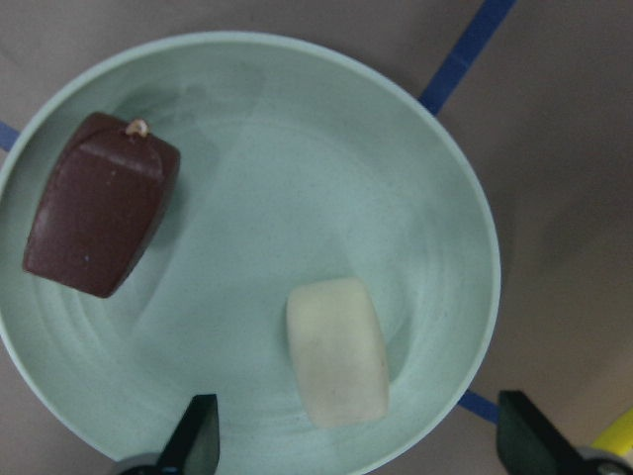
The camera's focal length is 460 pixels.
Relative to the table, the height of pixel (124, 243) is 0.04 m.
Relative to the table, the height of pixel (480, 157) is 0.00 m.
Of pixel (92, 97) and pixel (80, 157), pixel (80, 157) is higher.
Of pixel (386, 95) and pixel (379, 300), pixel (386, 95) is higher.
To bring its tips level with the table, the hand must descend 0.05 m.
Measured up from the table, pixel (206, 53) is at 0.02 m.
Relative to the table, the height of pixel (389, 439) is 0.02 m.
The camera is 0.18 m above the table.
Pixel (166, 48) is 0.03 m above the table.
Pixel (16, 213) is 0.02 m above the table.
